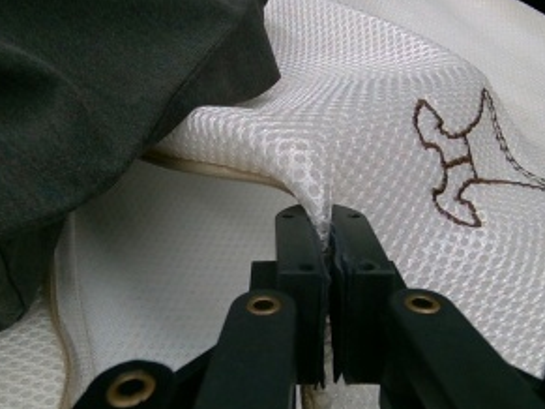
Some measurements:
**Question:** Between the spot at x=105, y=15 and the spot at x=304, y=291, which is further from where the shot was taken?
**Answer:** spot at x=105, y=15

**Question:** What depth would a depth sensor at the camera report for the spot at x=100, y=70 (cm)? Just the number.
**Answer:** 14.4

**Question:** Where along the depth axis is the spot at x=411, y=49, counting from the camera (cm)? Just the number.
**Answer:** 21.6

